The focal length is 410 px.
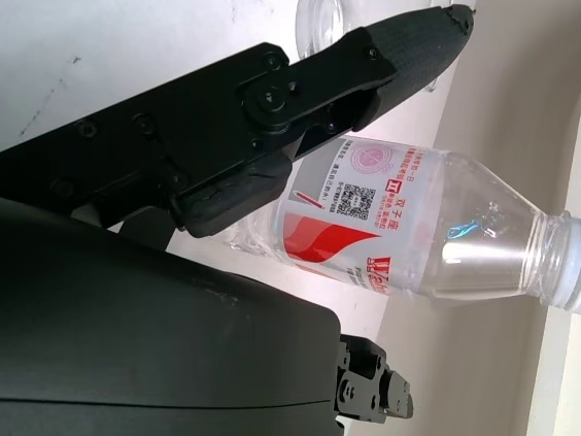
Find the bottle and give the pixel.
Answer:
[418, 239]

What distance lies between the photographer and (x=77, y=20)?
138 mm

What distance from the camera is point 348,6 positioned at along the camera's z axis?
23.6 centimetres

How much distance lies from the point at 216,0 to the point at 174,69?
43mm

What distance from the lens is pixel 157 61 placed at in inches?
6.52

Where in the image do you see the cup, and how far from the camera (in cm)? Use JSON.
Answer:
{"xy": [372, 1], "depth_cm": 22.7}

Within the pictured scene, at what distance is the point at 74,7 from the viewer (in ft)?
0.45

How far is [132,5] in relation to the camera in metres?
0.15

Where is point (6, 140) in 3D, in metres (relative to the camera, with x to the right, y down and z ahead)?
(-0.088, -0.024, 0.129)

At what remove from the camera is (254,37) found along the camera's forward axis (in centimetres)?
21.9

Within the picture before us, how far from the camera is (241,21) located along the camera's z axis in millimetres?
207

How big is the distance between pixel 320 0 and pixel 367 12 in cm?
3.2

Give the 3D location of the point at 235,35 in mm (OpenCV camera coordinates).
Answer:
(-28, -92, 204)

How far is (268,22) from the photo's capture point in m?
0.23
